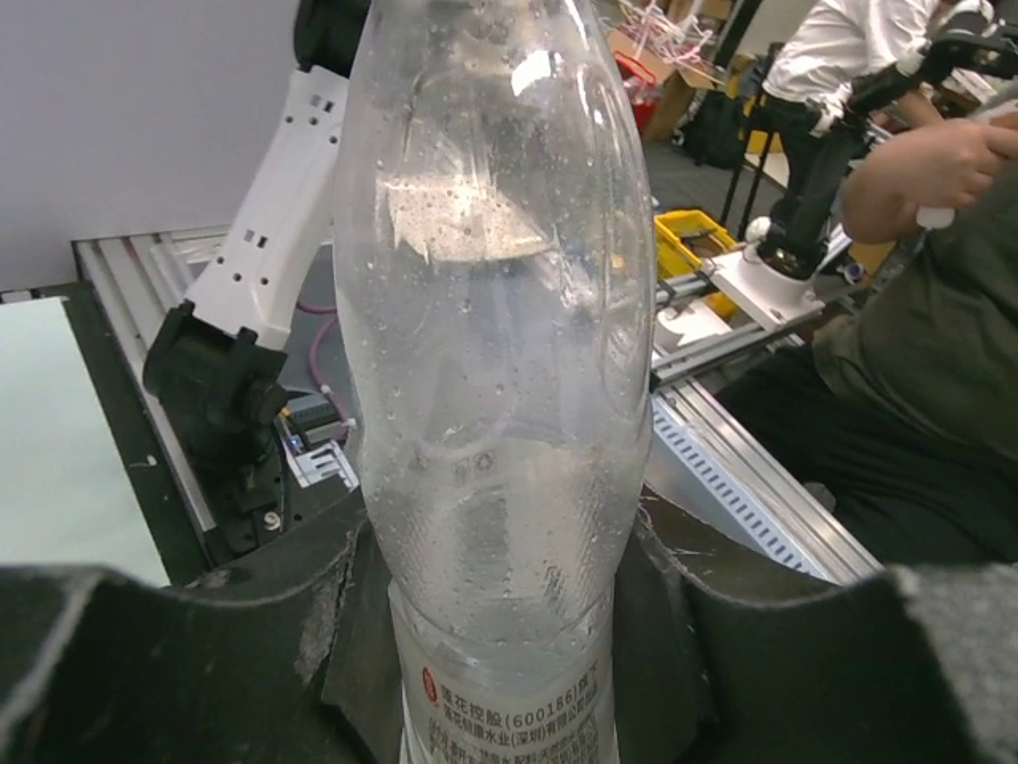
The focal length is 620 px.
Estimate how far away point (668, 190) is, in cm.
299.7
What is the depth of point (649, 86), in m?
3.15
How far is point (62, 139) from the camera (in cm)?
56.6
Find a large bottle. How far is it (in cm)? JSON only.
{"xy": [497, 239], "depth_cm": 7.8}
